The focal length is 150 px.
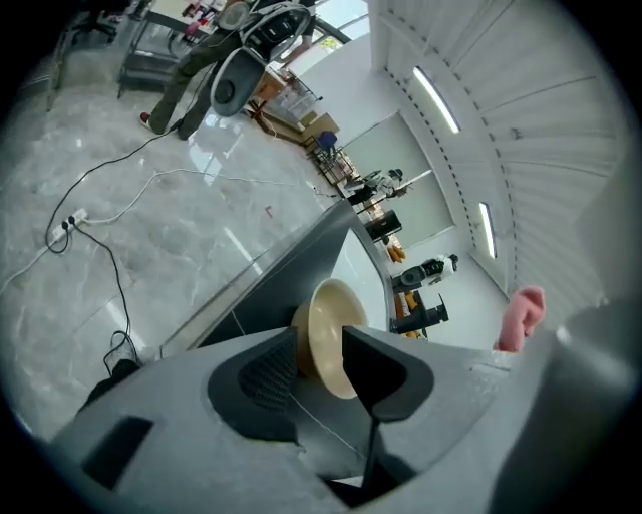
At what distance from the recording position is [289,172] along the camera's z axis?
6.822ft

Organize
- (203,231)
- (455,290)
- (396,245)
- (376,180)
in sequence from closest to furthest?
(203,231) < (376,180) < (455,290) < (396,245)

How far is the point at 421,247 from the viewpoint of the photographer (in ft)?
13.196

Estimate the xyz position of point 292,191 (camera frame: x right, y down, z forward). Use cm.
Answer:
(-37.3, -81.0, 191.1)

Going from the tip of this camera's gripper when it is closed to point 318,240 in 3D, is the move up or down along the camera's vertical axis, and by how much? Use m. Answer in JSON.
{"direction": "up", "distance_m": 0.075}

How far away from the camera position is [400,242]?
4.166 m

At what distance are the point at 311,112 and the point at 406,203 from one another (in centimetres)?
350.2

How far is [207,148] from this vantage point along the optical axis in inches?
39.66

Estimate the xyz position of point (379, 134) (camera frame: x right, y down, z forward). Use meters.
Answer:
(1.511, -3.028, 3.150)

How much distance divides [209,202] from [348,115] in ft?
13.348

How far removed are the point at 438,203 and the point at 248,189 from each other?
449.0cm

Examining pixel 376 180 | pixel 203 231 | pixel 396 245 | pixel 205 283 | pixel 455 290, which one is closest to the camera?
pixel 205 283

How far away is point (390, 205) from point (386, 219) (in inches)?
20.65

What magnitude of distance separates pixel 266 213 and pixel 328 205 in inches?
65.68

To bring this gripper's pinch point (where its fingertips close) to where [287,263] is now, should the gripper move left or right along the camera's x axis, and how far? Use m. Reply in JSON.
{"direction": "left", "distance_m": 0.049}

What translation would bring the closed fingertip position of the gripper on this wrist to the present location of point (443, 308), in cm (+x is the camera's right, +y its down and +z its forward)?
(36.8, 11.9, 26.1)

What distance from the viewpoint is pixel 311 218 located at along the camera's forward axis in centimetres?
200.7

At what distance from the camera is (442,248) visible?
12.664ft

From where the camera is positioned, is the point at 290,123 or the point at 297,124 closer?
the point at 290,123

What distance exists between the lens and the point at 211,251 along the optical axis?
30.91 inches

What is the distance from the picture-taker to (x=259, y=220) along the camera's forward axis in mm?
1224

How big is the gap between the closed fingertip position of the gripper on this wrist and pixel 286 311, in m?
0.062

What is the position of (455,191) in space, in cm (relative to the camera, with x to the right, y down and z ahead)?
(359.9, -162.5, 307.0)

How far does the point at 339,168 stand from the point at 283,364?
4233 mm

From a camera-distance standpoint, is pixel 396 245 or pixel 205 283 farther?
pixel 396 245

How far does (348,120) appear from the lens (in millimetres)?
3114

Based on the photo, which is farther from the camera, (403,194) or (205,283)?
(403,194)
